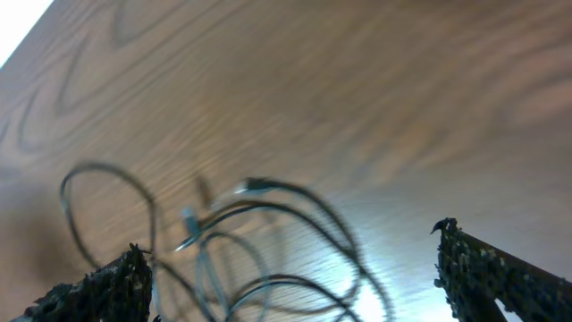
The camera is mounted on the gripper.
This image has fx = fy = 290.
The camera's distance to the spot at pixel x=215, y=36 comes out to 27 cm.
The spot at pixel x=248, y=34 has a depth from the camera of 26 cm.
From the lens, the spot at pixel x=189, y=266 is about 33 cm away.
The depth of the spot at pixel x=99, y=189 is 36 cm.
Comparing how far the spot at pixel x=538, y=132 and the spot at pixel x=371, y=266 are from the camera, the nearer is the spot at pixel x=538, y=132.
